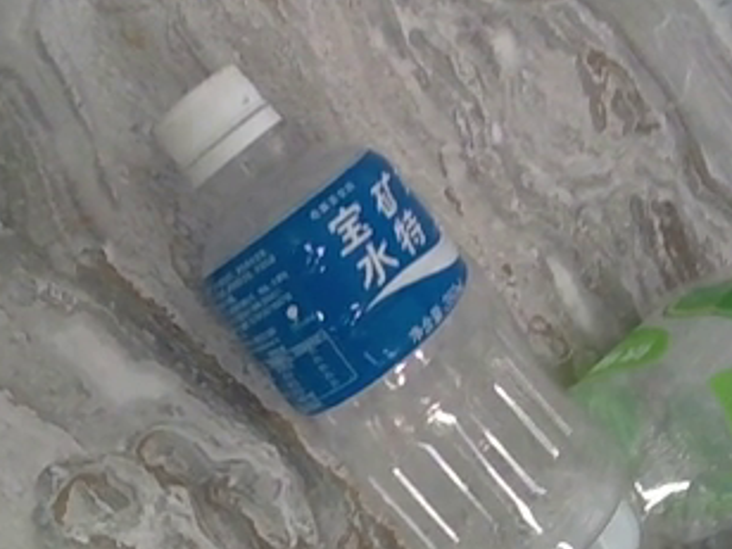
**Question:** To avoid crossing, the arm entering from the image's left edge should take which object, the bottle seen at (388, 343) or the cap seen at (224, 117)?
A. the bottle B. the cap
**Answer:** B

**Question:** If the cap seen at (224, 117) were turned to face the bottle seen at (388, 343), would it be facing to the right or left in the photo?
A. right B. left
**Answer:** A

